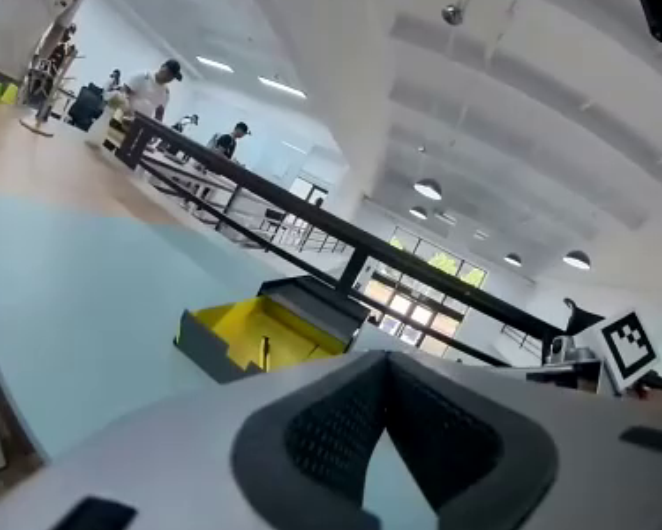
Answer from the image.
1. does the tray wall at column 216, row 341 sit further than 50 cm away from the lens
No
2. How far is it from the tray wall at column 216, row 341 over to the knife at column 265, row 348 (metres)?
approx 0.110 m
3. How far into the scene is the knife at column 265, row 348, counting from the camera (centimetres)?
Around 43.3 cm.
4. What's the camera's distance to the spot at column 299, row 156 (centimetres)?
512.5 cm, roughly.
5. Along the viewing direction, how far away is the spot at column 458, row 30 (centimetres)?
Looks like 219.6 cm.
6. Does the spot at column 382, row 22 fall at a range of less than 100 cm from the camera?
No
